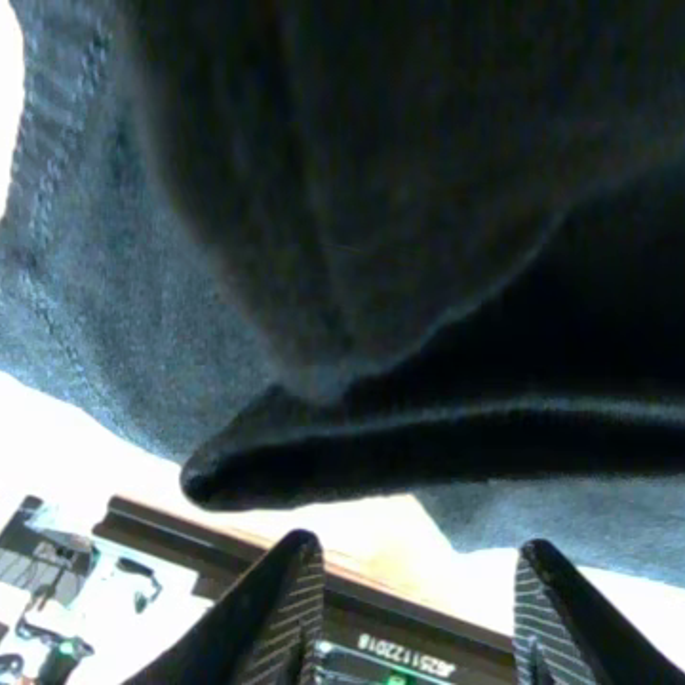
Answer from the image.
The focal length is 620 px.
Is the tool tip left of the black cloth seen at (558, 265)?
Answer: yes
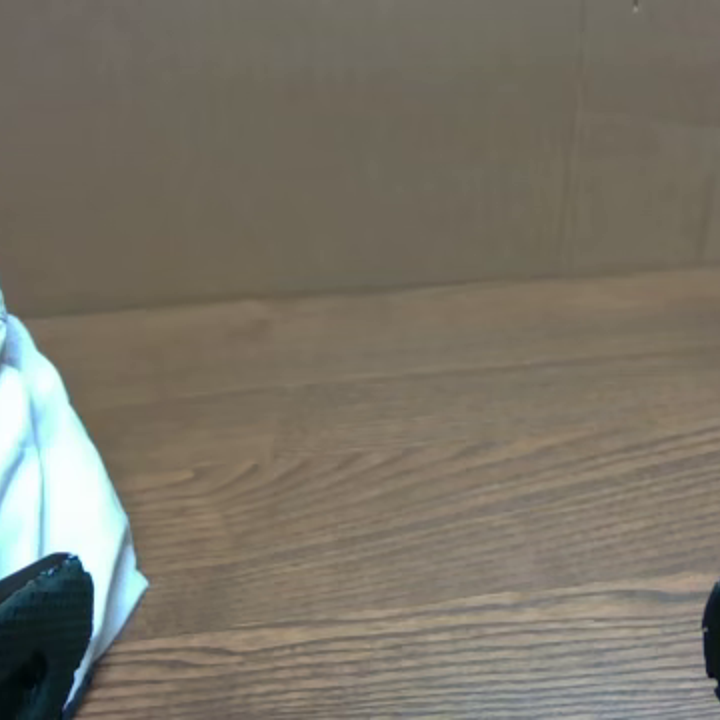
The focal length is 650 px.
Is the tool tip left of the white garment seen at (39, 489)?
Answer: no
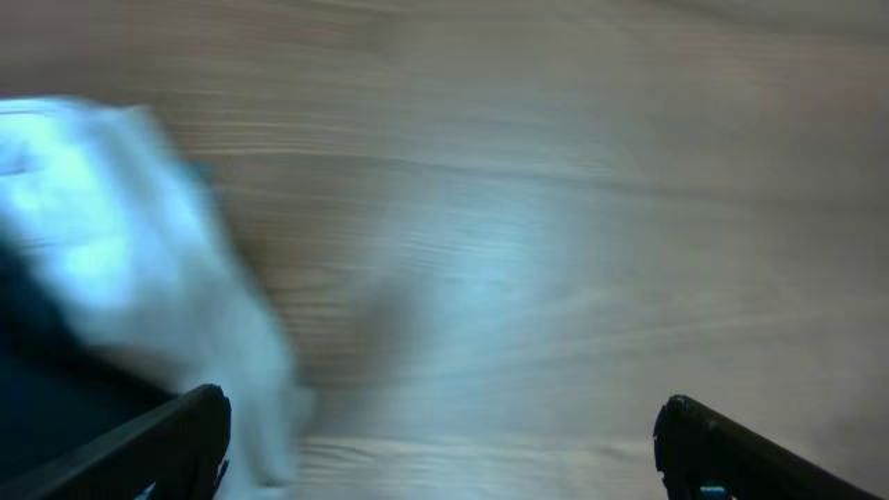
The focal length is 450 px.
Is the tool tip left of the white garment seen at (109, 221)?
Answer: no
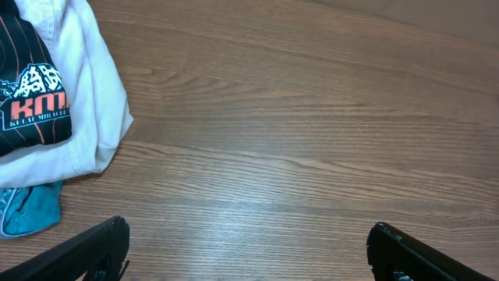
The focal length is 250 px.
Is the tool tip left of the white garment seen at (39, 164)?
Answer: no
